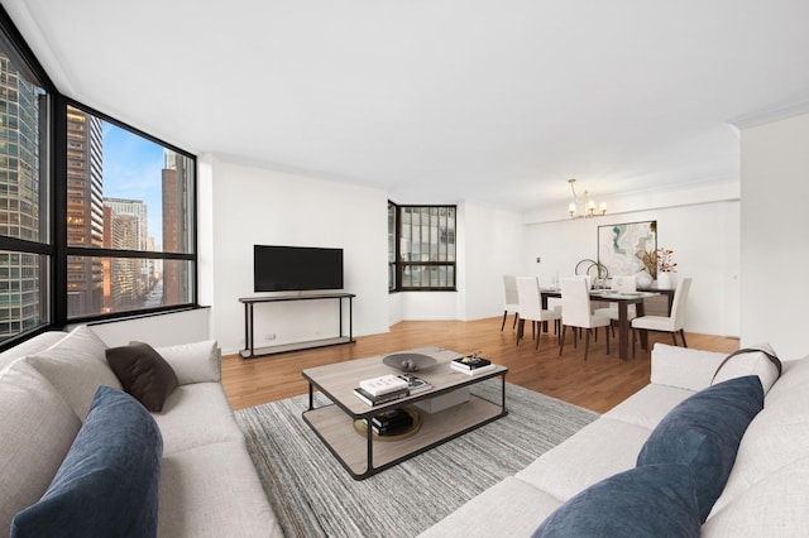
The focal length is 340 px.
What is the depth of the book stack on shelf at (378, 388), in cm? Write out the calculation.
Endpoints: (357, 396), (408, 382)
Actual size ≈ 28.1 cm
Apparent size = √((408 - 357)² + (396 - 382)²) = 53 px
Depth = focal length × actual size / apparent size = 340 × 28.1 / 53 = 180.3 cm
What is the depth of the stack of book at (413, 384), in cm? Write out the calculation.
Endpoints: (399, 375), (431, 387)
Actual size ≈ 20.2 cm
Apparent size = √((431 - 399)² + (387 - 375)²) = 34 px
Depth = focal length × actual size / apparent size = 340 × 20.2 / 34 = 202.0 cm
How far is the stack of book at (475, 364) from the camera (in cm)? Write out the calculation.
Endpoints: (450, 365), (494, 365)
Actual size ≈ 30.1 cm
Apparent size = 494 - 450 = 44 px
Depth = focal length × actual size / apparent size = 340 × 30.1 / 44 = 232.6 cm
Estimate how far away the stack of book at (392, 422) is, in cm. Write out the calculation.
Endpoints: (373, 429), (413, 417)
Actual size ≈ 26.1 cm
Apparent size = √((413 - 373)² + (429 - 417)²) = 42 px
Depth = focal length × actual size / apparent size = 340 × 26.1 / 42 = 211.3 cm
